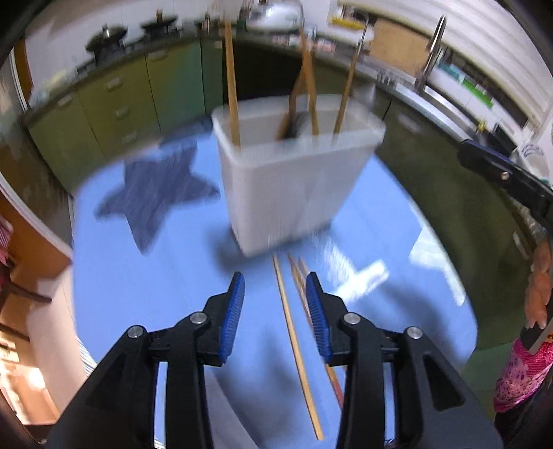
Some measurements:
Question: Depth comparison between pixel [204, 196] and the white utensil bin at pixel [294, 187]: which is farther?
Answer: I think pixel [204, 196].

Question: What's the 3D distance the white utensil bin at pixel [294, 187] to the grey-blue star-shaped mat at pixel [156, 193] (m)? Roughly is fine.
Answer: Roughly 0.24 metres in a straight line.

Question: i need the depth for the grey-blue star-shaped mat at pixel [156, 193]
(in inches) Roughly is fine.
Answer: It's roughly 12 inches from the lens.

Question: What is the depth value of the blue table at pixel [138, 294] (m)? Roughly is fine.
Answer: I'd estimate 0.22 metres.

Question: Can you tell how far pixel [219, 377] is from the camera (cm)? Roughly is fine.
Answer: Approximately 18 centimetres.

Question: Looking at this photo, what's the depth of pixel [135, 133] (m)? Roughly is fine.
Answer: 1.18 metres from the camera.

